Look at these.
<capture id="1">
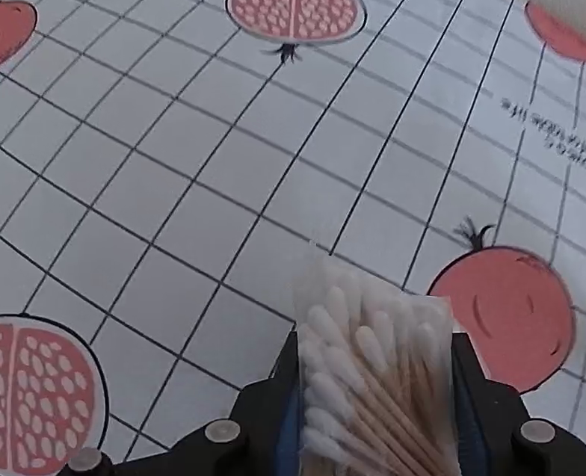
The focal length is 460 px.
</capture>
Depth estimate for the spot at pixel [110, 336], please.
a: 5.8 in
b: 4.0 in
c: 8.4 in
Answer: a
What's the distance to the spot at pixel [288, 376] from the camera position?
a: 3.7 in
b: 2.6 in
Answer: a
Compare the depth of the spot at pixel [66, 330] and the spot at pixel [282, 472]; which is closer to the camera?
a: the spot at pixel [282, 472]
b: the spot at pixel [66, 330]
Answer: a
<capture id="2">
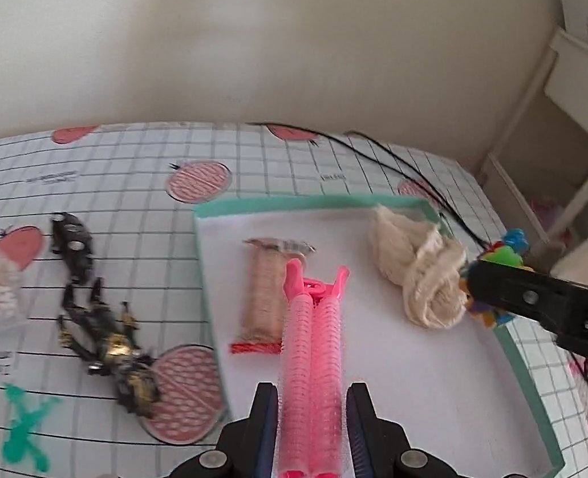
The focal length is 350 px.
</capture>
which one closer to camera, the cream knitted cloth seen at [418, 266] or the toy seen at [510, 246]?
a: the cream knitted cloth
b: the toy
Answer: b
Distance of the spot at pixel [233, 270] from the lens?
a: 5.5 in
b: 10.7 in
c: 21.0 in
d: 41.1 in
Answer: b
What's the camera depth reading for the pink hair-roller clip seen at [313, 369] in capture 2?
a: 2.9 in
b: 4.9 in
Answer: b
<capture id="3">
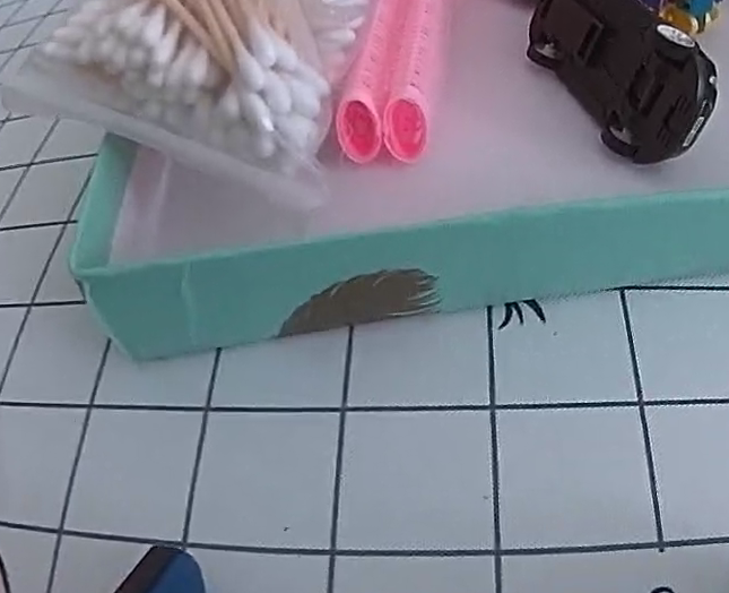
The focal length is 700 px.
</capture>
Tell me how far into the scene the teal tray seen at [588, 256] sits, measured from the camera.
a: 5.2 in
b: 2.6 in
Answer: a
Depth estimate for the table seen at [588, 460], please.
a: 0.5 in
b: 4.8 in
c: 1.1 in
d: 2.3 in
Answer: b
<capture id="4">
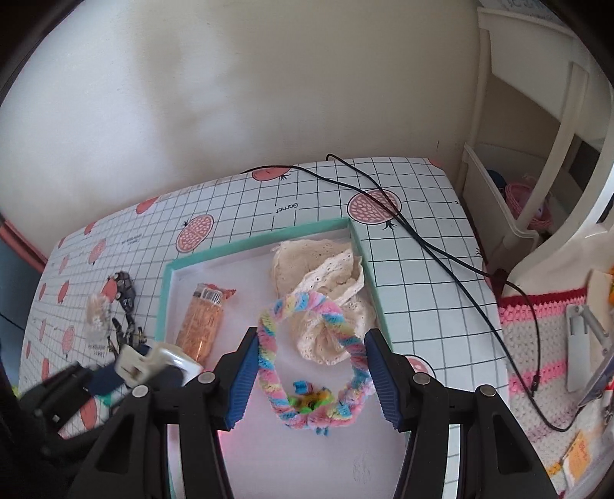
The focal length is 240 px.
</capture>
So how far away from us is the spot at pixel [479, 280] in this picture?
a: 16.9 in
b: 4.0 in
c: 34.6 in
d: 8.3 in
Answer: d
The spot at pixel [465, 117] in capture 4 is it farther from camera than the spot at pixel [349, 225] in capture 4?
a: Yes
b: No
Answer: a
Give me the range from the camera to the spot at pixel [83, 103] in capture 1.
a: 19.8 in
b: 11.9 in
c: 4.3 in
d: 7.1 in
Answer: d
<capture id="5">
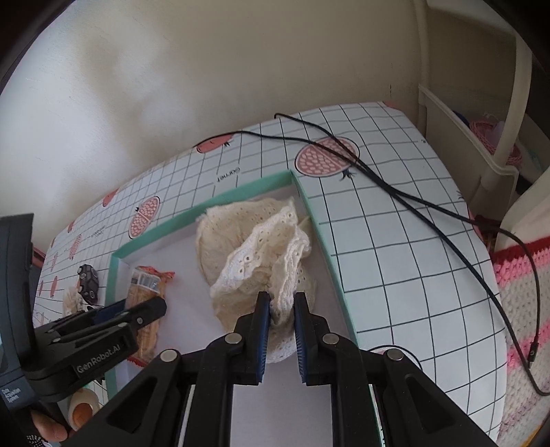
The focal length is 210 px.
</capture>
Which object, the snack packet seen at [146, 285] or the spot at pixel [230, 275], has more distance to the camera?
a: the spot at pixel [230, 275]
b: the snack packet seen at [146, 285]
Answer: b
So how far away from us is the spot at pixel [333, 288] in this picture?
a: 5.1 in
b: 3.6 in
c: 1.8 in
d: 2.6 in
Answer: a
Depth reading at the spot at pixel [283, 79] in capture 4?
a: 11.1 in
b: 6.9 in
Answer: a
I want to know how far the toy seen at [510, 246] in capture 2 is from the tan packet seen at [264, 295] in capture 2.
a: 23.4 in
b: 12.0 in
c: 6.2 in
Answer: c
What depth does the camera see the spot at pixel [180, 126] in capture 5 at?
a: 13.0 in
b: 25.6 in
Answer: a
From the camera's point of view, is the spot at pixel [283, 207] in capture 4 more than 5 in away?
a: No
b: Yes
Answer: b
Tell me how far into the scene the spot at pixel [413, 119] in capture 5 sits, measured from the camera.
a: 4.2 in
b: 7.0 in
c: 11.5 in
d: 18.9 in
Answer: c
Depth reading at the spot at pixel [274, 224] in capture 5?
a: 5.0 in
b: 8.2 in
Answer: a
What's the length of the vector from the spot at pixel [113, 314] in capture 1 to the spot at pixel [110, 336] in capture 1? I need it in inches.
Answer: 0.3 in
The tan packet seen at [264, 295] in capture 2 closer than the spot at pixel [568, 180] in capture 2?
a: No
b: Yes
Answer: b
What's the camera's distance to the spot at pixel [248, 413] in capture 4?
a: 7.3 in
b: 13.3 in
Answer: a
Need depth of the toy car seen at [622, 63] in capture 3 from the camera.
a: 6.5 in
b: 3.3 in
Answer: a
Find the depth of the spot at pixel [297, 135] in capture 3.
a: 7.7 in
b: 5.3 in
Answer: b
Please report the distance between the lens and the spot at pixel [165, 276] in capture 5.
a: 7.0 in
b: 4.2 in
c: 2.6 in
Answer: a
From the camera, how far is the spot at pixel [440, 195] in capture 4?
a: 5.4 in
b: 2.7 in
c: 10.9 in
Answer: c
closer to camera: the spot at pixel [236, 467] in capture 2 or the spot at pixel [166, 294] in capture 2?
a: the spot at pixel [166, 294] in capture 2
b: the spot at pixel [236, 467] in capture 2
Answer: b
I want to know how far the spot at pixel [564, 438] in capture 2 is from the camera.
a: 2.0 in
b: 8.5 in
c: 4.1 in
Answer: b
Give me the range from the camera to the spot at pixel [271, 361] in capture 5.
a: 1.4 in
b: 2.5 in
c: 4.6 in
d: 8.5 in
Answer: c
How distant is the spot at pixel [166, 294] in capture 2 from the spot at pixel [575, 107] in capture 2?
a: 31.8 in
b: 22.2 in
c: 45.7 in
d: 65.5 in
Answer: b
